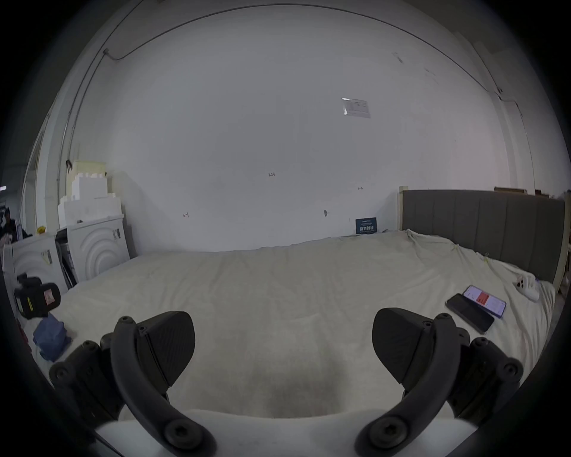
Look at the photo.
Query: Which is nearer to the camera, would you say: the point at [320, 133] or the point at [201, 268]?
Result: point at [201, 268]
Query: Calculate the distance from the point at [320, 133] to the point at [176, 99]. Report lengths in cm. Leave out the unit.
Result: 118.7
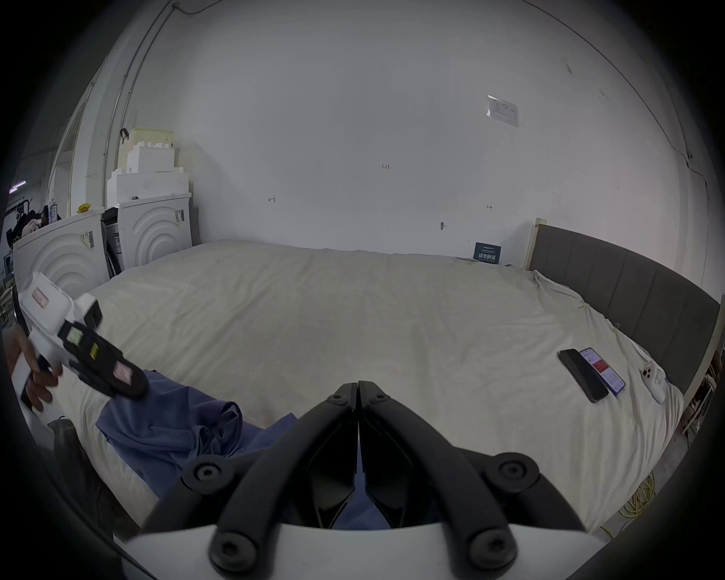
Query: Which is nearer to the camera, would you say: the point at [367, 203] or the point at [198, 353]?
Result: point at [198, 353]
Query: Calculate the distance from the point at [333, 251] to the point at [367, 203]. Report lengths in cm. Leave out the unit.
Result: 32.7
